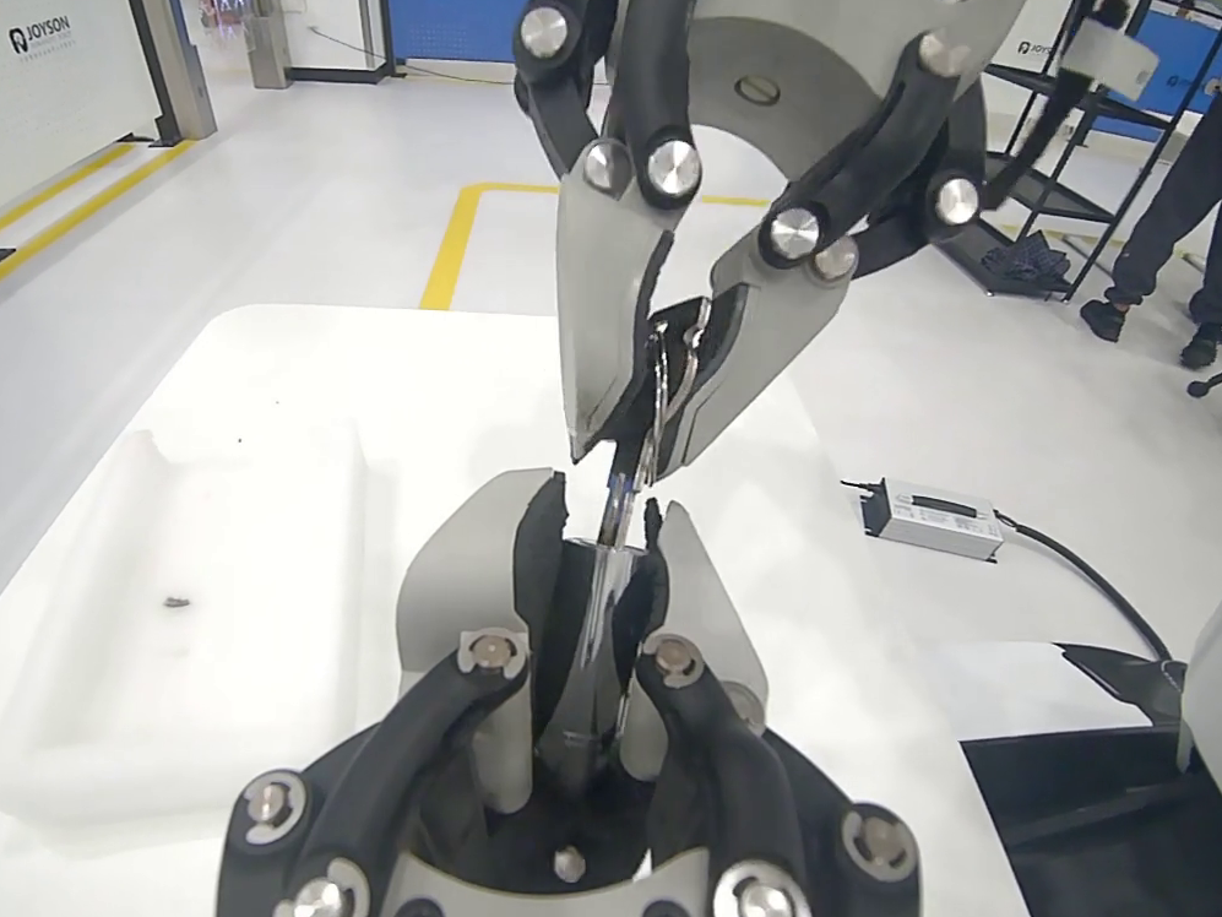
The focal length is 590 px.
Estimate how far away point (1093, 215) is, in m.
2.052
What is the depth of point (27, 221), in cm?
228.2
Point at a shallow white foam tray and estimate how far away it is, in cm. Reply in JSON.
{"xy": [146, 701], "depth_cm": 30.9}
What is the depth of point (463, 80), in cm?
424.4
